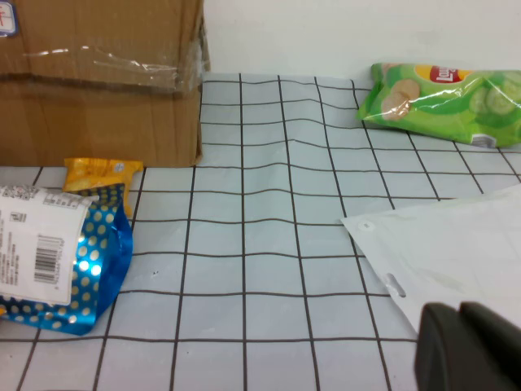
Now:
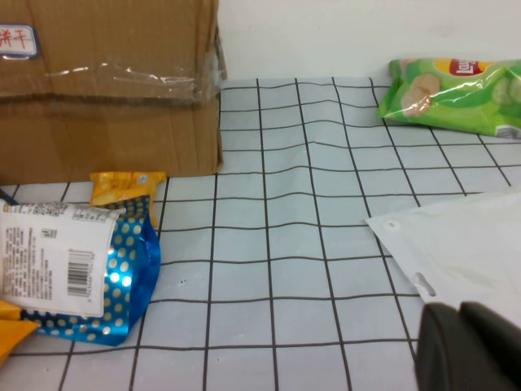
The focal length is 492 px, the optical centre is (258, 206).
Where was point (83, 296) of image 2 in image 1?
[50, 283]
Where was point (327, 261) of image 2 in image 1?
[301, 258]
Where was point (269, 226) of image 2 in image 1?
[245, 221]
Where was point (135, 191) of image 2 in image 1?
[110, 178]
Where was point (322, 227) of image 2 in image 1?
[298, 225]
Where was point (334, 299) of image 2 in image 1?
[306, 296]
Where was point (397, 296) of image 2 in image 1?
[368, 295]
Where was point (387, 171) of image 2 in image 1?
[364, 173]
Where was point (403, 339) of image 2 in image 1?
[372, 338]
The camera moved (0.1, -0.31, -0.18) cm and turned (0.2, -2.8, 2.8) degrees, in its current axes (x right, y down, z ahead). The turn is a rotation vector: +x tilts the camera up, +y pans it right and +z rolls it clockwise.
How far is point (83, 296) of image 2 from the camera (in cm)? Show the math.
Match in image 1: (50, 283)
Lens distortion: small
Without the rotation = (50, 283) rotated by (-0.2, 2.8, -2.8) degrees = (82, 293)
Shift in y = 293 − 296 = -3 px, too small to triangulate
Depth ≈ 34.8 cm
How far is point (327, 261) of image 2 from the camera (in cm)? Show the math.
Match in image 1: (301, 258)
Lens distortion: small
Without the rotation = (301, 258) rotated by (-0.2, 2.8, -2.8) degrees = (328, 257)
Shift in y = 257 − 261 = -4 px, too small to triangulate
Depth ≈ 42.4 cm
